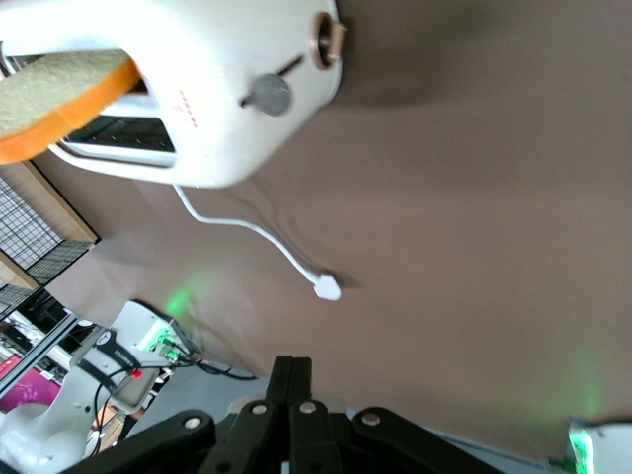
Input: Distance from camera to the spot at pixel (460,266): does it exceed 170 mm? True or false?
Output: True.
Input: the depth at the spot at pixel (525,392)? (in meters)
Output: About 0.531 m.
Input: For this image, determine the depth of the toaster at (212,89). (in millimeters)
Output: About 205 mm.
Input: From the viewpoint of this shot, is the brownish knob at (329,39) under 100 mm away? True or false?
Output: False.
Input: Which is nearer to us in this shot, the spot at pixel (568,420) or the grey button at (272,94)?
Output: The grey button at (272,94).
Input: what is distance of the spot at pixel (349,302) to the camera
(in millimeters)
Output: About 573 mm.
